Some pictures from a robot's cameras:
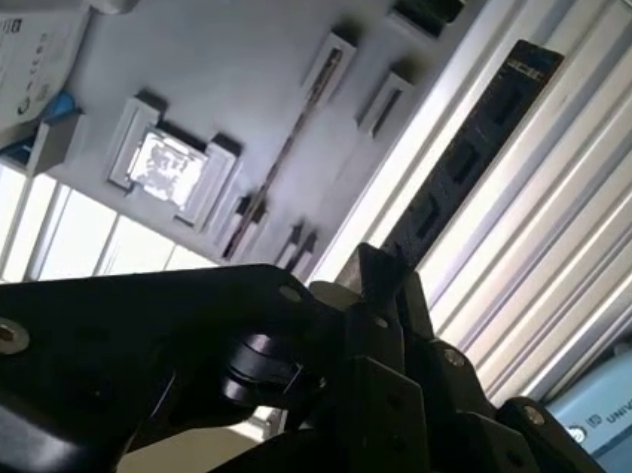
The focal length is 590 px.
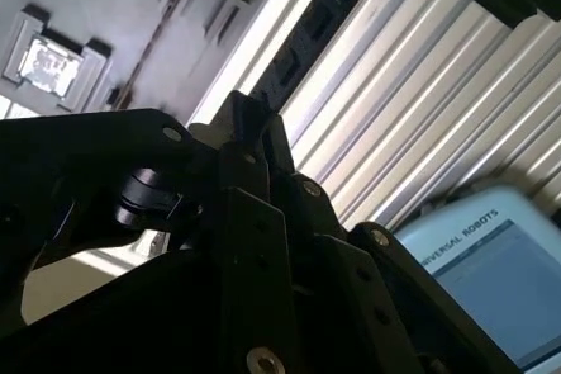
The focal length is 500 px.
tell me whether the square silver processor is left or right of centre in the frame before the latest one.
Left.
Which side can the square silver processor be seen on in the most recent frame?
Left.
